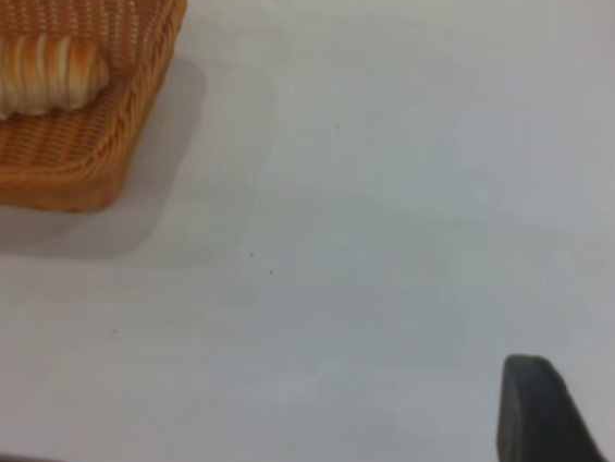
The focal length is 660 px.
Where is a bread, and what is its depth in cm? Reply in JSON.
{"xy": [49, 73], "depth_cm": 49.1}
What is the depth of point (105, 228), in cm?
47.8
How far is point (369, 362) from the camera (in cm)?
44.0
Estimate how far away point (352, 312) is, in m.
0.457
